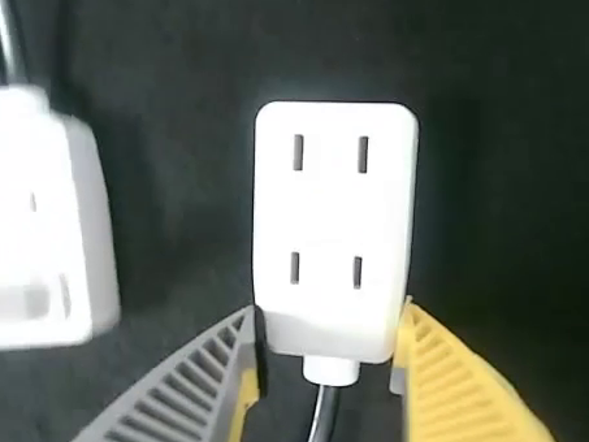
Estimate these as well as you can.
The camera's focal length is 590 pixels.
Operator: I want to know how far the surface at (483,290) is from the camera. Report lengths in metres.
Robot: 0.122
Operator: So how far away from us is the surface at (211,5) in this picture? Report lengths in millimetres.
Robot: 132
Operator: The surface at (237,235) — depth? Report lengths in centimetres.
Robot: 13.5
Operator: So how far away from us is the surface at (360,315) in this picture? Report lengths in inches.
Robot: 4.3
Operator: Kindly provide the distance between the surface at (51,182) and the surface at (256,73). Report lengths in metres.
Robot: 0.050
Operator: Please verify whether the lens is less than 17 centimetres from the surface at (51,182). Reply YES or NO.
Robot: YES
